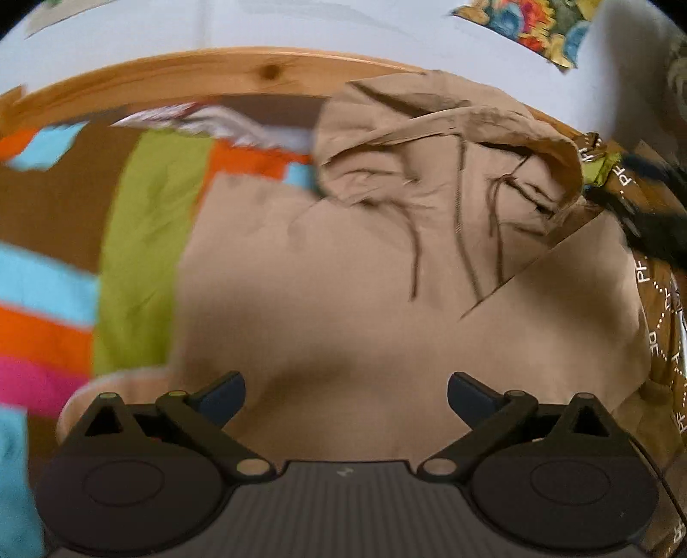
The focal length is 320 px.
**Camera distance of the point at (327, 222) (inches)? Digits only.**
11.7

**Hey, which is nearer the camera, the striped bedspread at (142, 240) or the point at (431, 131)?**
striped bedspread at (142, 240)

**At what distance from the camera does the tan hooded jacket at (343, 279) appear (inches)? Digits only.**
10.7

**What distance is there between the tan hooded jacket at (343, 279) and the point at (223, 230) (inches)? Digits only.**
4.3

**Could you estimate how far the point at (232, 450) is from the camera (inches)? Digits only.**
2.5

